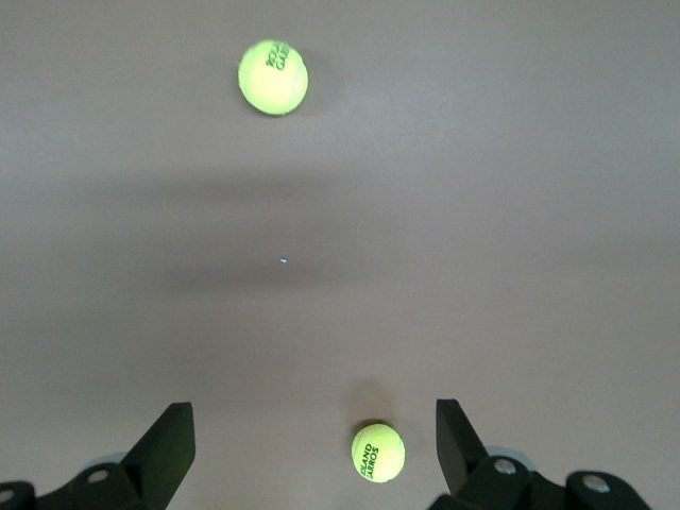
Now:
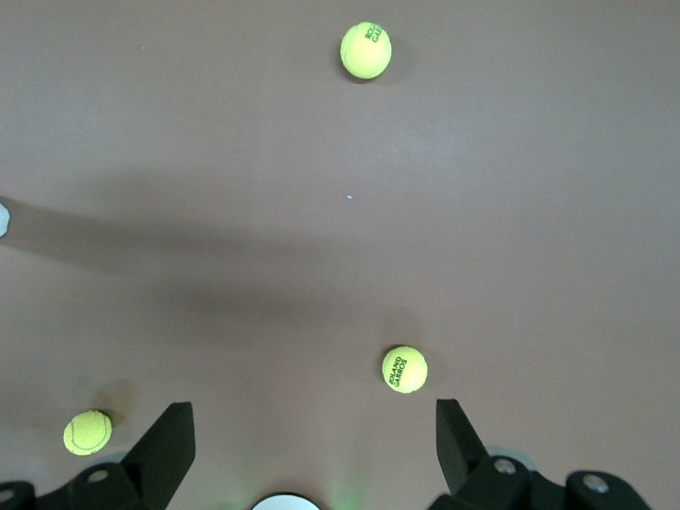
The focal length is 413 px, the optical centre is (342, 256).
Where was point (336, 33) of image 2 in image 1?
[232, 56]
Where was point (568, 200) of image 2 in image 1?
[553, 231]
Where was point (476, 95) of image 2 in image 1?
[427, 115]
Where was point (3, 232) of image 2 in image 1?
out of view
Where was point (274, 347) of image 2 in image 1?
[222, 442]
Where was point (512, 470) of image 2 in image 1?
on the gripper
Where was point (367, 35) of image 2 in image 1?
[268, 62]
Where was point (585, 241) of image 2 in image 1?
[576, 276]
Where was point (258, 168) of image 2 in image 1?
[163, 240]
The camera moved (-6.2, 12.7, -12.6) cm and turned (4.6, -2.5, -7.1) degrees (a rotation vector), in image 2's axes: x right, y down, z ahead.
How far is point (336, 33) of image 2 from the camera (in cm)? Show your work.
In image 1: (232, 56)
Lens distortion: small
With the camera's turn undone = (232, 56) rotated by (-4.6, 2.5, 7.1) degrees = (277, 87)
Shift in x = 277 - 336 = -59 px
Pixels from centre = 277 - 342 = -65 px
Depth = (focal length · move right - pixels from centre · move ahead) / shift = (413 · (-6.2) - (-65) · (-12.6)) / (-59) = (-2560.6 - 819) / (-59) = -3379.6 / (-59) = 57.3 cm
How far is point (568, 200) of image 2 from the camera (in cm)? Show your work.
In image 1: (553, 231)
Lens distortion: small
With the camera's turn undone = (553, 231) rotated by (-4.6, 2.5, 7.1) degrees = (576, 292)
Shift in y = 292 - 200 = 92 px
Pixels from centre = 292 - 256 = 36 px
Depth = (focal length · move down - pixels from centre · move ahead) / shift = (413 · 12.7 - 36 · (-12.6)) / 92 = (5245.1 - (-453.6)) / 92 = 5698.7 / 92 = 61.9 cm
